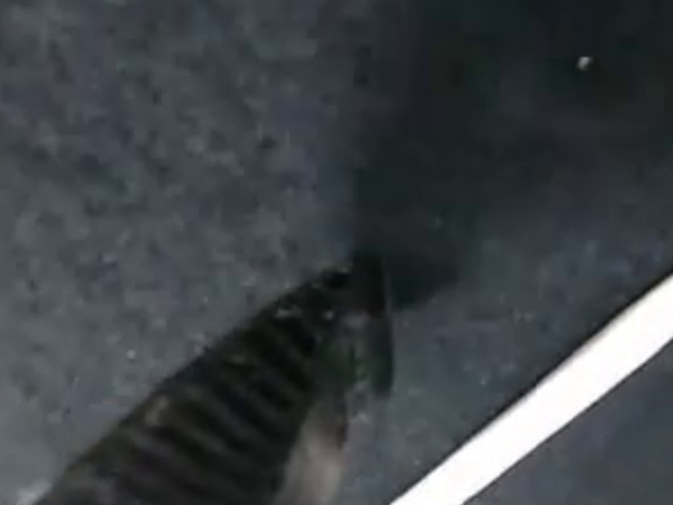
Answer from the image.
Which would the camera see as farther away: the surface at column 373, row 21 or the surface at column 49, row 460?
The surface at column 49, row 460.
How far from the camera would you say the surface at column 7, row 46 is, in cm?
10.5 cm.
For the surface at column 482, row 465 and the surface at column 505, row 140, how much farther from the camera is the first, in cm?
3.8 cm.
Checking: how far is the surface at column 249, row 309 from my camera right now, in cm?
12.7 cm.
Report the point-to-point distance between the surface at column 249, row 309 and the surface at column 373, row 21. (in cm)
4.6 cm.
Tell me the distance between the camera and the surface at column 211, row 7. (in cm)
9.8 cm.
